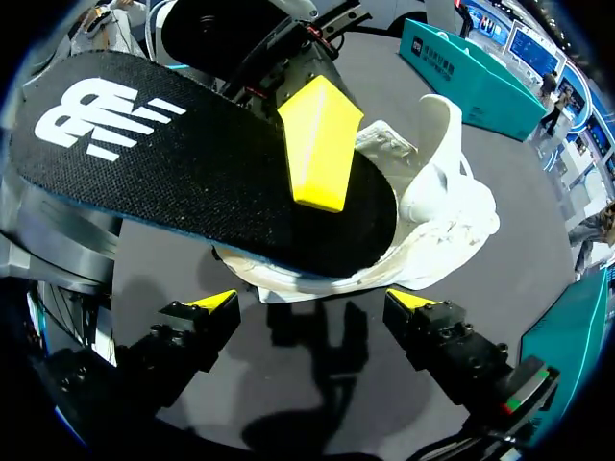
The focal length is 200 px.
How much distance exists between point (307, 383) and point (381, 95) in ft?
1.480

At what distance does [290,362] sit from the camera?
16.1cm

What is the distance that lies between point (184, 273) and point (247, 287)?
0.272 ft

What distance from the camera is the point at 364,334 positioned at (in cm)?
17.0

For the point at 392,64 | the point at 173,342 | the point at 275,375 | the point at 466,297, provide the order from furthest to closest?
the point at 392,64
the point at 466,297
the point at 275,375
the point at 173,342

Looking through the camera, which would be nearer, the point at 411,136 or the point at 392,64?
the point at 411,136

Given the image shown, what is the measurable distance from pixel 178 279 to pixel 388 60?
2.207 feet

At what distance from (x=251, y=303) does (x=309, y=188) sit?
0.166 meters

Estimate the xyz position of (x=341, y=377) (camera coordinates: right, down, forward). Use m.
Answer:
(0.029, 0.152, 0.152)

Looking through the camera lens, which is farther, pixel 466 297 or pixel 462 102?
pixel 462 102

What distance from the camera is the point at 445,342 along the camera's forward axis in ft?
0.160

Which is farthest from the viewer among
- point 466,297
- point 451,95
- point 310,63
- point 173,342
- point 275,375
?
point 451,95

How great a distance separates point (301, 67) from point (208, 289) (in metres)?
0.214

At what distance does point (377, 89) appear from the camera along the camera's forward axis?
32.7 centimetres

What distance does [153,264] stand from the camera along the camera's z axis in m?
0.200

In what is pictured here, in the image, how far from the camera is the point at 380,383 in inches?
5.77

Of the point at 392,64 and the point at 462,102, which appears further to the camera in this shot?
the point at 392,64

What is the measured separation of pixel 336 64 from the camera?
0.376m

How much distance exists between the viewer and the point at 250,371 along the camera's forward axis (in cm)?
15.6

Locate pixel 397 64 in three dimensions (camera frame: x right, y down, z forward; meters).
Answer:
(0.232, -0.424, 0.395)

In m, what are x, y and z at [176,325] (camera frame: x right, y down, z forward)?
(-0.052, 0.040, 0.058)

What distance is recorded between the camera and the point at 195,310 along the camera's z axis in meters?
0.069

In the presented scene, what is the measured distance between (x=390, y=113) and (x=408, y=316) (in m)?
0.324
